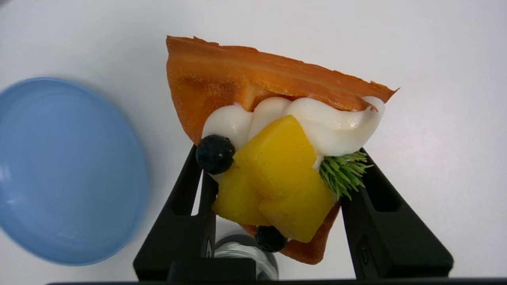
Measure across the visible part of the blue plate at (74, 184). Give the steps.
Physical size: about 20.1 cm
Opposite edges: (74, 82), (74, 264)
Size in pixels = 264 - 82 = 182 px
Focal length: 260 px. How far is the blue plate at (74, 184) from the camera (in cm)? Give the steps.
Depth = focal length * physical size / size in pixels = 260 * 20.1 / 182 = 28.7 cm
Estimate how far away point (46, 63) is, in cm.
27.0
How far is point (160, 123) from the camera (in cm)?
26.3
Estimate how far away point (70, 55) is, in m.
0.265
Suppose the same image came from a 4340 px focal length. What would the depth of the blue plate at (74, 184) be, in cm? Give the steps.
Depth = focal length * physical size / size in pixels = 4340 * 20.1 / 182 = 479.3 cm
